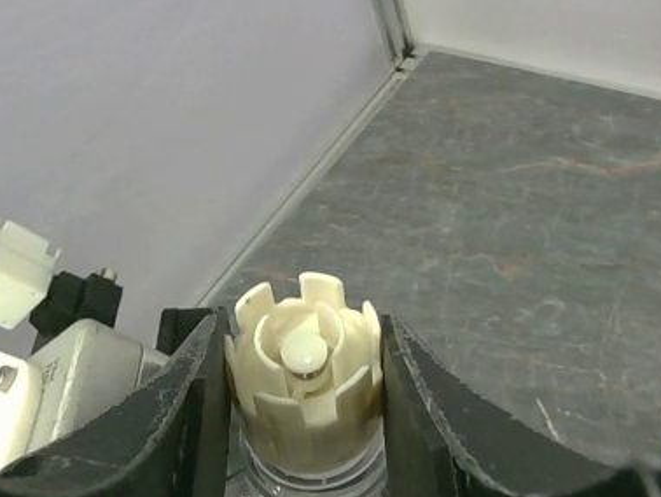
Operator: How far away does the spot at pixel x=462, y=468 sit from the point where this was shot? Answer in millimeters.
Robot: 71 mm
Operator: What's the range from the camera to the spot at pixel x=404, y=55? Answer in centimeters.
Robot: 95.5 cm
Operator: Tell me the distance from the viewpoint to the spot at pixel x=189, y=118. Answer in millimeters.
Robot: 733 mm
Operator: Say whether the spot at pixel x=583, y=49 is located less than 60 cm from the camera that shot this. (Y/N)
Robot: N
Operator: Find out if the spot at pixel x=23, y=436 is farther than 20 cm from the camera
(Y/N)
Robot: N
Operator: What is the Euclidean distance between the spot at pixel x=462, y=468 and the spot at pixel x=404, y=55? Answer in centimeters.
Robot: 93.6 cm
